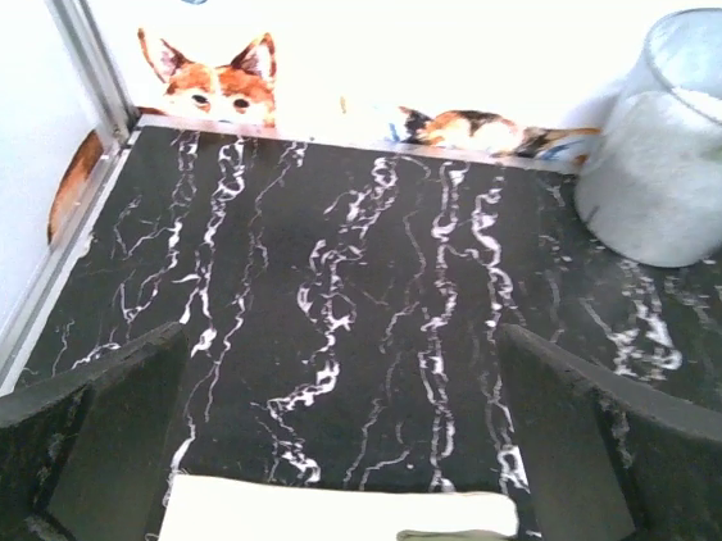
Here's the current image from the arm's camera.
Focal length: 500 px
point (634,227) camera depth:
18.0 in
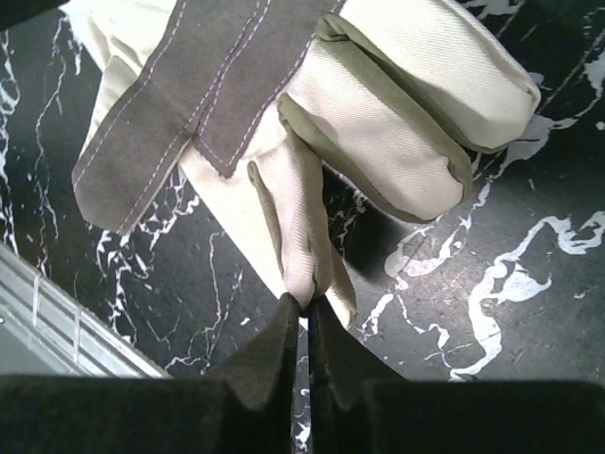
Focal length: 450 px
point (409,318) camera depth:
8.4 in
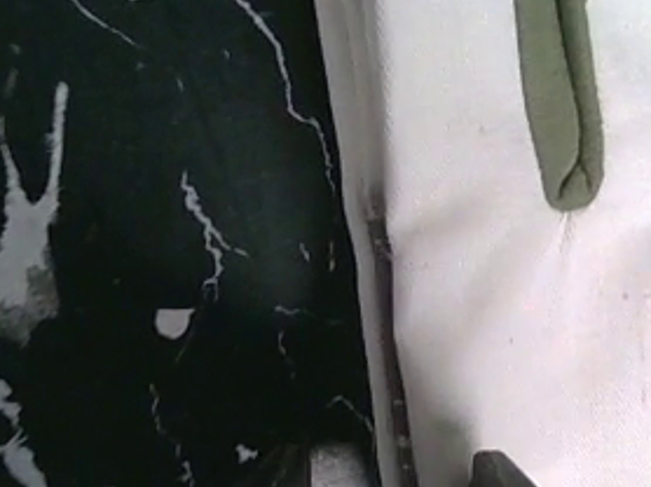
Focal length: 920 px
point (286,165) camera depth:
6.0 in
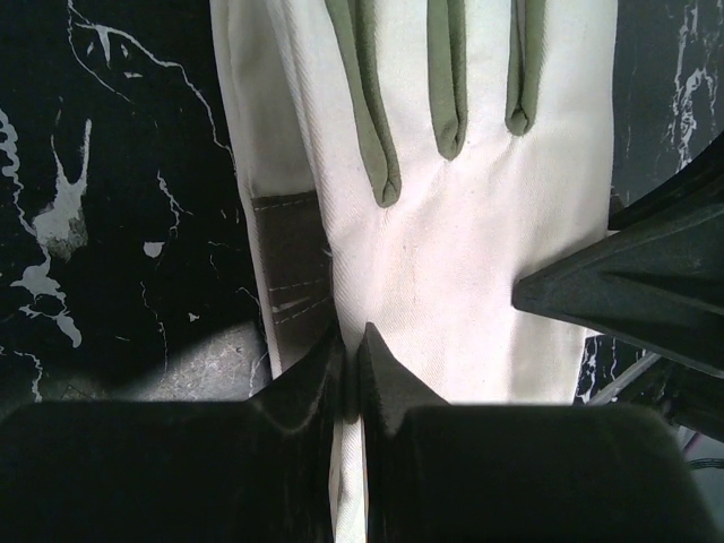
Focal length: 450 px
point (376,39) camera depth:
5.0 in
